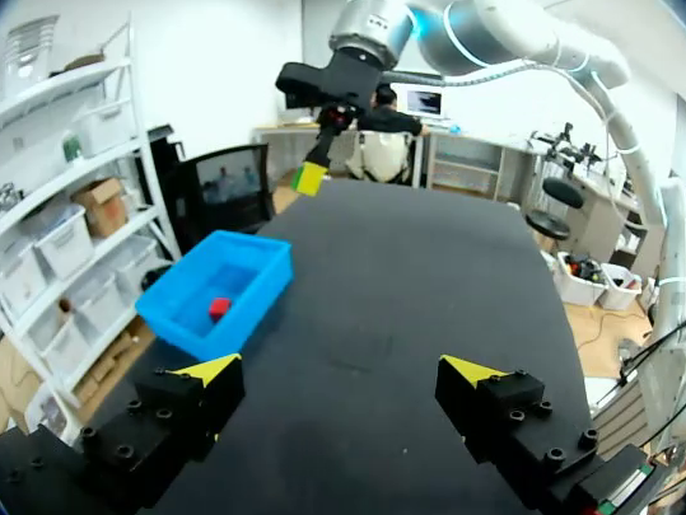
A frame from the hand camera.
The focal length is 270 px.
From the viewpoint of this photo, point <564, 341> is 32.5 cm away.
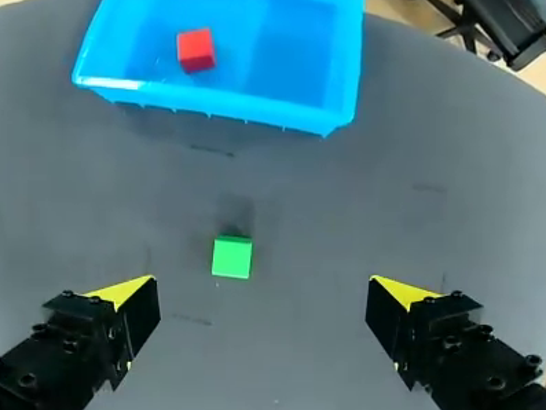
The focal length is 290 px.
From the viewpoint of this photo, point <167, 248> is 25.0 cm away.
